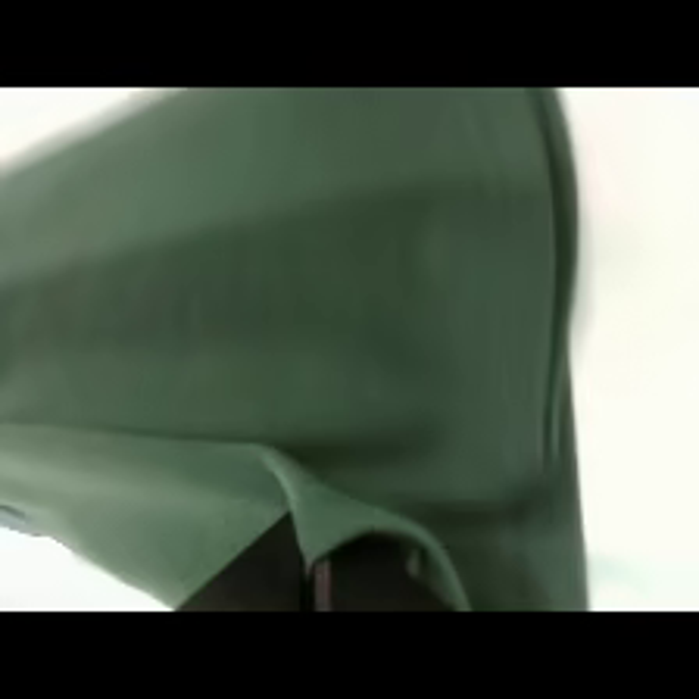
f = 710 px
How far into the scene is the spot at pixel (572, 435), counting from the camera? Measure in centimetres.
20.5 centimetres.

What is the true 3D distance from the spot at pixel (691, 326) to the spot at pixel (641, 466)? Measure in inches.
1.6 inches.

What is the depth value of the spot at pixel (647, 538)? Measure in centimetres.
19.9 centimetres.

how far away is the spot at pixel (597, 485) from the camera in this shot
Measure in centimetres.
20.4 centimetres.

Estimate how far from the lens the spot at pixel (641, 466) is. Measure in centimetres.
19.4 centimetres.

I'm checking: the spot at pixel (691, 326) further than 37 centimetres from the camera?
Nope.

